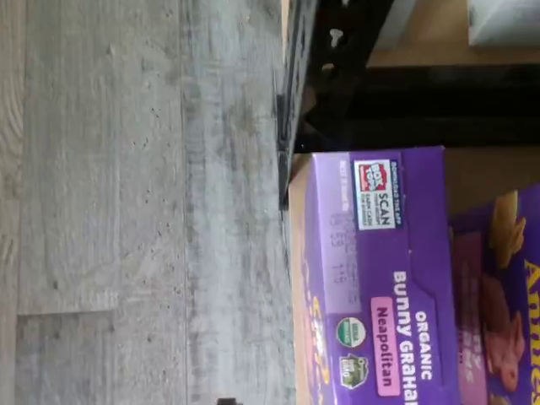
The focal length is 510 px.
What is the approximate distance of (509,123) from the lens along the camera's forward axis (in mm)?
345

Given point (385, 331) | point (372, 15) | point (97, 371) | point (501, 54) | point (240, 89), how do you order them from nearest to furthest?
point (385, 331) < point (372, 15) < point (501, 54) < point (97, 371) < point (240, 89)

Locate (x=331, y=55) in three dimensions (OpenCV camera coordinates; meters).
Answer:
(0.026, -0.076, 0.249)

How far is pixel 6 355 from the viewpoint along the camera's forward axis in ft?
1.400

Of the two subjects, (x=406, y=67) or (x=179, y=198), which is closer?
(x=406, y=67)

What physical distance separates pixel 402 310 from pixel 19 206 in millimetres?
387

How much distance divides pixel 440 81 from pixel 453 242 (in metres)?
0.105

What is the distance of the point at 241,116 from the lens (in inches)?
18.47

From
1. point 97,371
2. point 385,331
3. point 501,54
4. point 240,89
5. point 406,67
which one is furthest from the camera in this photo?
point 240,89

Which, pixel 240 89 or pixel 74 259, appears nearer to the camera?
pixel 74 259

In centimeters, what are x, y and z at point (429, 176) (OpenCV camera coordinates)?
(5.4, -1.2, 18.0)

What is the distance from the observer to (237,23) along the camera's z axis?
0.483 meters

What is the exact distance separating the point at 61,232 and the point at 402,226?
1.167 ft

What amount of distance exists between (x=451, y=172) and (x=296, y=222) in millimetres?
123

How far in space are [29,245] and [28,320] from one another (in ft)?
0.209

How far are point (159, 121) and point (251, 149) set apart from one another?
8.7cm

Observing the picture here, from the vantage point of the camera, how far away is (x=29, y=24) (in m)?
0.476

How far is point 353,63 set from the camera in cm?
25.6

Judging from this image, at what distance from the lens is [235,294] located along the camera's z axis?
442 mm

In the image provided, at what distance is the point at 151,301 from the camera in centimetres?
43.8

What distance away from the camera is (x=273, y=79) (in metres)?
0.476

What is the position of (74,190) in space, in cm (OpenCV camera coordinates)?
(-17.9, -1.9, 45.2)

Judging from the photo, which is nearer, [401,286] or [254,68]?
[401,286]
